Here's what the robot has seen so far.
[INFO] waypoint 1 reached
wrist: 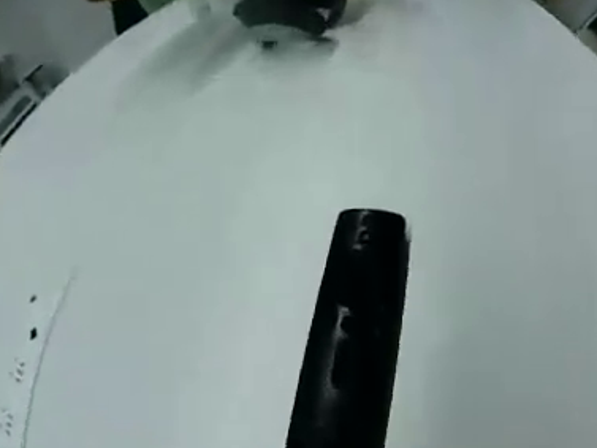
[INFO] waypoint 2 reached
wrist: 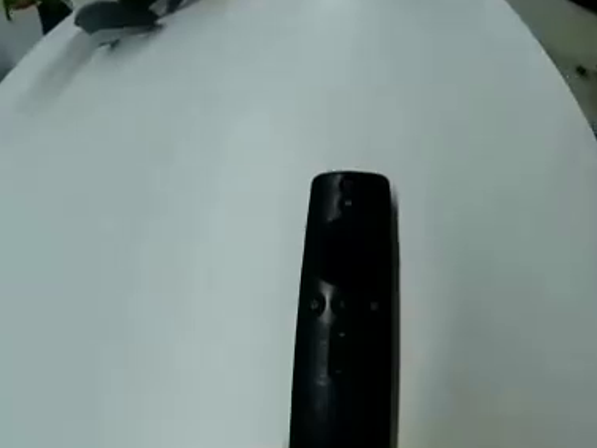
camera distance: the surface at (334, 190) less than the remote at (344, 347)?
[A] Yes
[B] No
[B] No
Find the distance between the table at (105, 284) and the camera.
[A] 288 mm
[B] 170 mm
[B] 170 mm
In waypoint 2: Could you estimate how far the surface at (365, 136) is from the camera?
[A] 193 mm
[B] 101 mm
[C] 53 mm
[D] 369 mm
[A] 193 mm
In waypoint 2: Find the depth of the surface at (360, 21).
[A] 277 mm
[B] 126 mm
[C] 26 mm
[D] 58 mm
[A] 277 mm
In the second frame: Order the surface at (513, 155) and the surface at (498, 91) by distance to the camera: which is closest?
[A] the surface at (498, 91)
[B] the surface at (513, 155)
[B] the surface at (513, 155)
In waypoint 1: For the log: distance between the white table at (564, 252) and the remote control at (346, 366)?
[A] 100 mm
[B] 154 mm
[B] 154 mm
